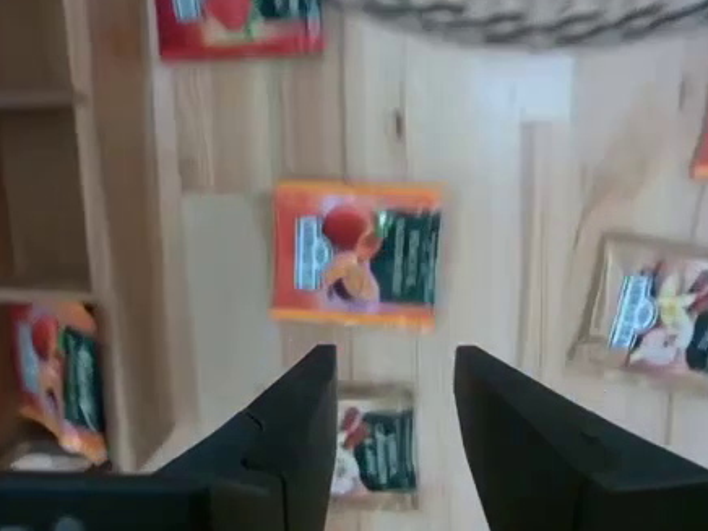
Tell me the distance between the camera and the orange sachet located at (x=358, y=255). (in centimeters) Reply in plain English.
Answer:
In this image, the depth of the orange sachet located at (x=358, y=255) is roughly 23.9 centimetres.
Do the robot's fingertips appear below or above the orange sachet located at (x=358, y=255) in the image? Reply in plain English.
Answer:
In the image, the robot's fingertips are below the orange sachet located at (x=358, y=255).
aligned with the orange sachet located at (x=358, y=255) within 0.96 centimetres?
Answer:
Nope.
